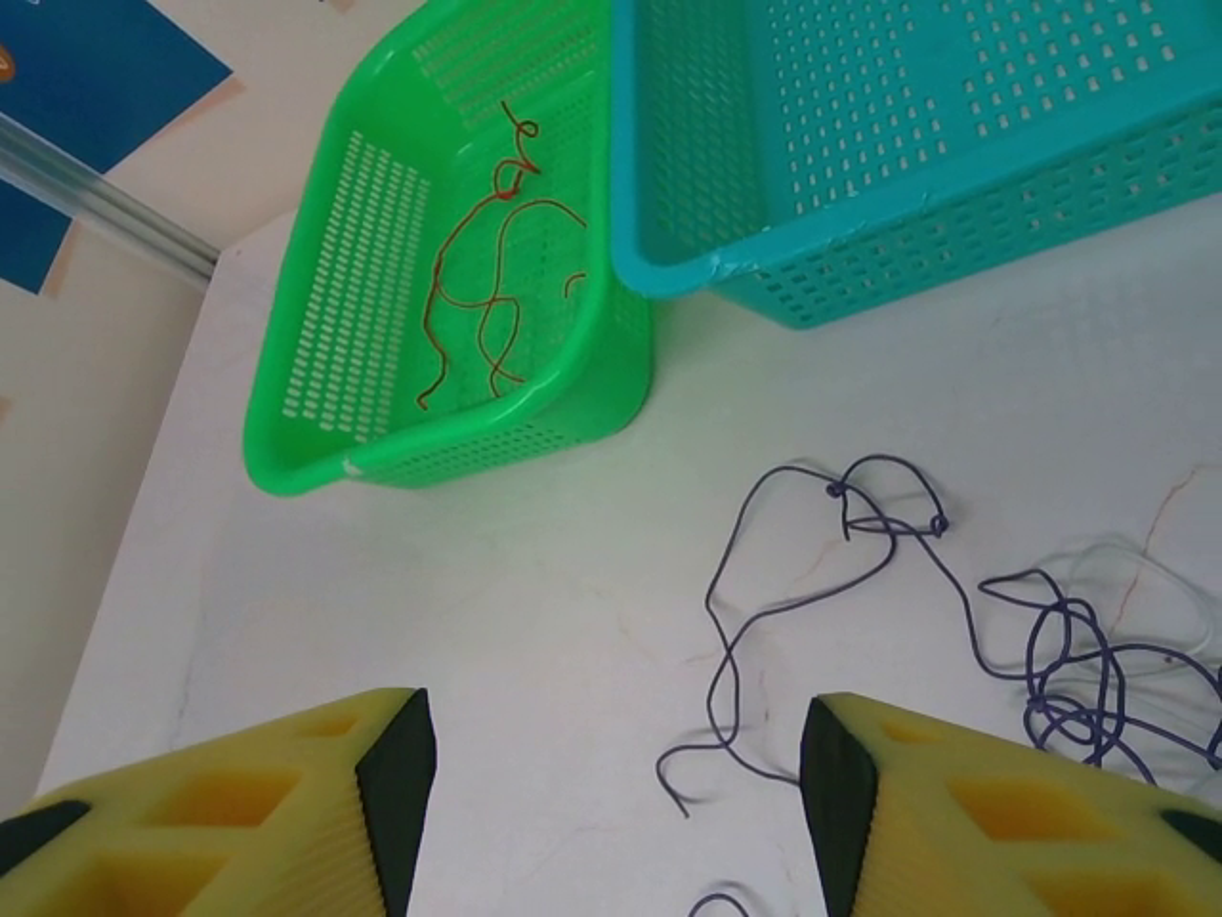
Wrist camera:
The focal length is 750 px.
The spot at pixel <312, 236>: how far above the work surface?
0.092 m.
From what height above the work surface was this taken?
0.302 m.
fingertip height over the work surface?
0.219 m.
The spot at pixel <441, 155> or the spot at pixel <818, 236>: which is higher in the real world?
The spot at pixel <818, 236>.
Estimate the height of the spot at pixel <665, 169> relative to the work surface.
0.083 m.
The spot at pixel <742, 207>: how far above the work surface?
0.027 m.
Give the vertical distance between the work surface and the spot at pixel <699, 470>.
0.000 m.
